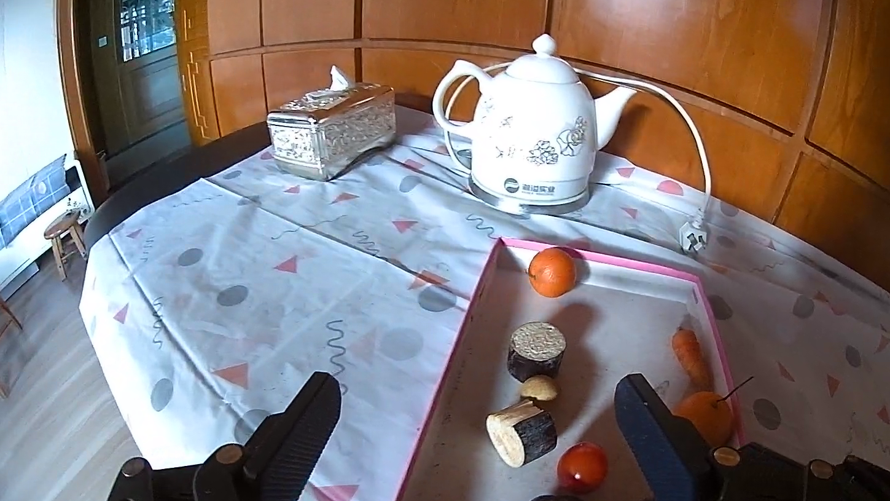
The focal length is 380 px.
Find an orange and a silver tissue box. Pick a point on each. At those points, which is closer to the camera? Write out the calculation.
Orange: pixel (553, 272), depth ≈ 29.0 cm
Silver tissue box: pixel (333, 136), depth ≈ 44.5 cm
Comparison: 29.0 < 44.5
Closer to the camera: orange
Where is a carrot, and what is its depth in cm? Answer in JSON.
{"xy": [690, 356], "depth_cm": 24.2}
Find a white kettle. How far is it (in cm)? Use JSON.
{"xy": [532, 136], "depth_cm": 37.1}
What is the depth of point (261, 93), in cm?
81.7
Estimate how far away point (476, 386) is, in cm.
23.1
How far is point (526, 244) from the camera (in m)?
0.316
